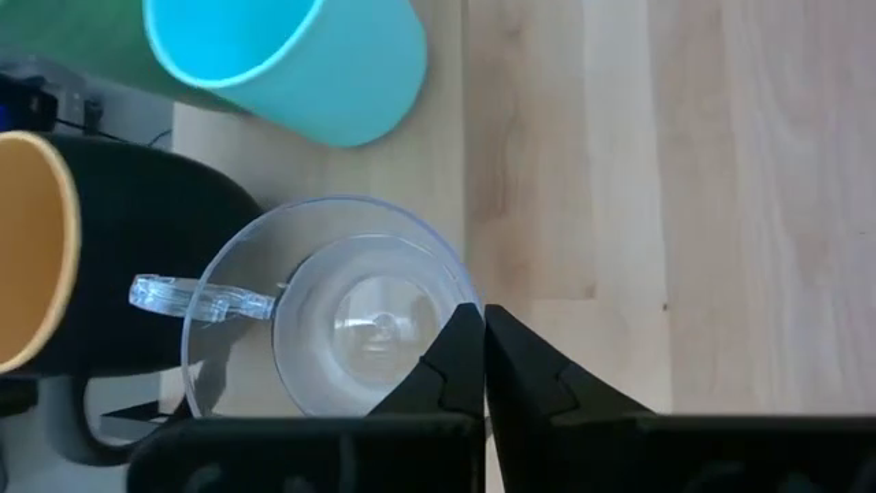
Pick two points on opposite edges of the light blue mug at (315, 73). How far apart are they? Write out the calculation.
Physical span ≈ 10.3 cm
Opposite edges: (170, 73), (424, 73)
Apparent span = 424 - 170 = 254 px
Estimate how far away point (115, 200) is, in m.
0.160
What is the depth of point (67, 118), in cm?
173.1
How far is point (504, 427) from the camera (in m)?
0.084
